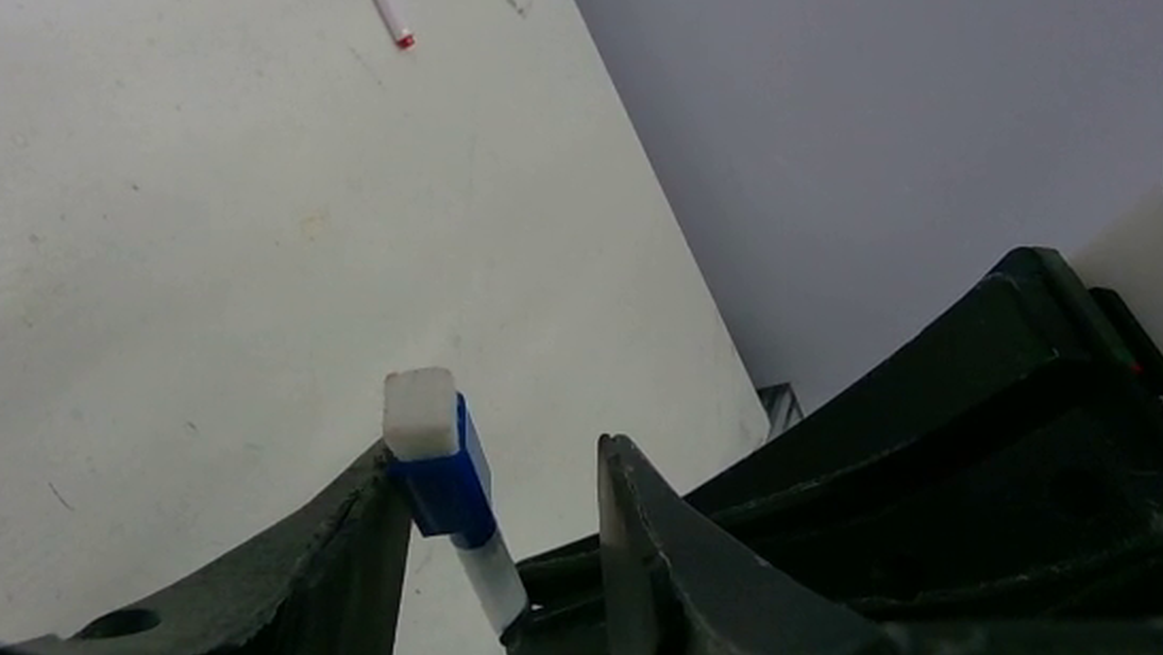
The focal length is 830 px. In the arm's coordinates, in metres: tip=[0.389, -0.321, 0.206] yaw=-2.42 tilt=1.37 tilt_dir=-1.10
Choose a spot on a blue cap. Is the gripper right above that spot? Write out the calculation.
Blue cap: pixel (447, 468)
Spot straight below the gripper: (48, 538)
Offset right in the image ≈ -0.026 m (measured in the arm's xy plane; from this camera angle, the point appears right of the landing spot)
Offset up in the image ≈ -0.011 m (measured in the arm's xy plane; from this camera angle, the point appears above the landing spot)
Image right, in the arm's axes = (cos(yaw), sin(yaw)) = (cos(-2.42), sin(-2.42)) = (-0.751, -0.661)
Image up, in the arm's axes = (-sin(yaw), cos(yaw)) = (0.661, -0.751)
Move = offset right × image right + offset up × image up = -0.026 × (-0.751, -0.661) + (-0.011) × (0.661, -0.751) = (0.012, 0.025) m
Goal = tip + move = (0.389, -0.321) + (0.012, 0.025) = (0.401, -0.296) m
Distance to move = √(0.012² + 0.025²) = 0.028 m
Lined up (within 0.02 m)? 0.028 ≥ 0.02, so no
